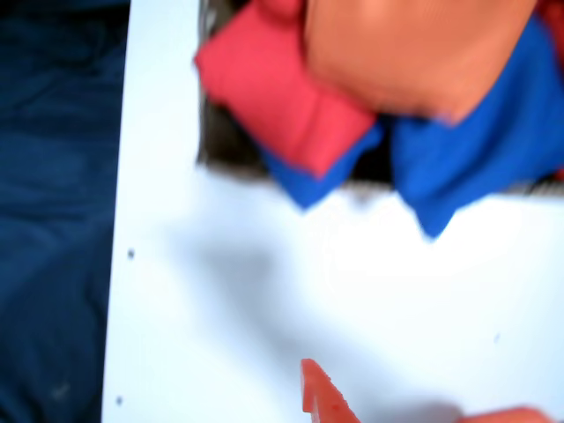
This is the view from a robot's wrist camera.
Which one is deeper in the image, pixel column 55, row 348 or pixel column 278, row 271? Pixel column 55, row 348 is further away.
Depth to pixel column 545, row 308, please. 8.7 in, roughly.
Estimate how far from the lens pixel column 308, row 217 is. Roughly 9.5 in from the viewpoint.
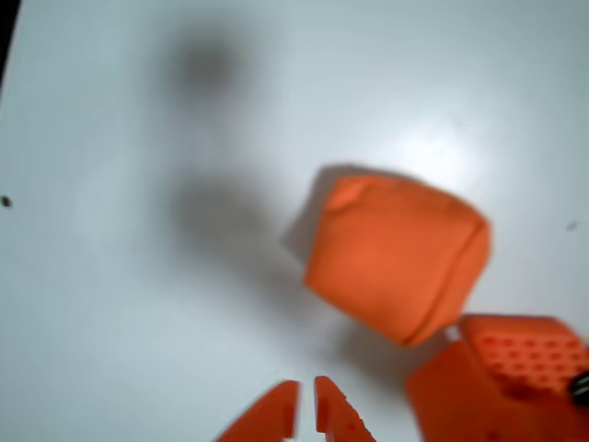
Which one is deeper in the image, the white bench at column 110, row 304 or pixel column 393, row 65? The white bench at column 110, row 304 is further away.
Depth to the orange bag at column 395, row 262, please. 5.2 in, roughly.
Estimate how far from the lens pixel column 106, row 251 is. Roughly 8.4 in from the viewpoint.
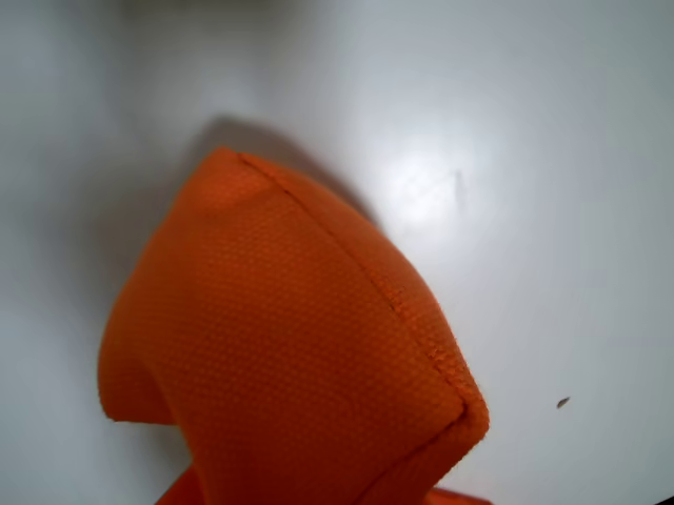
Which one is deeper in the image, pixel column 18, row 370 or the white table at column 548, row 158? Pixel column 18, row 370 is further away.
Depth to pixel column 50, row 95, please. 3.2 in, roughly.
Estimate how far from the lens pixel column 21, row 372 is. Roughly 5.0 in from the viewpoint.
